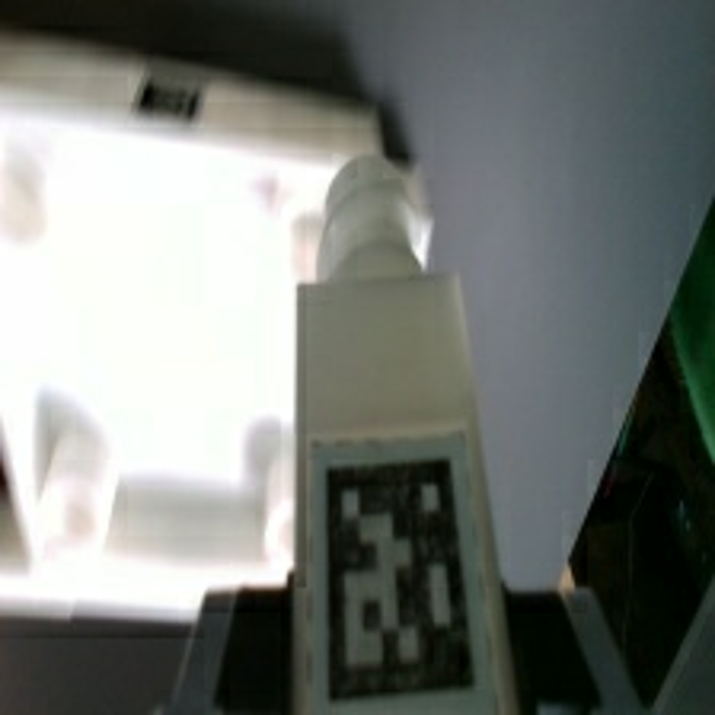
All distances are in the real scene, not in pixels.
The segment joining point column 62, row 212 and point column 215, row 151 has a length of 85 mm.
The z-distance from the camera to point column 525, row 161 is 237 mm.
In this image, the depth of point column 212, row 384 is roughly 267 mm.
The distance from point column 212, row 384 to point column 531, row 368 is 177 mm.
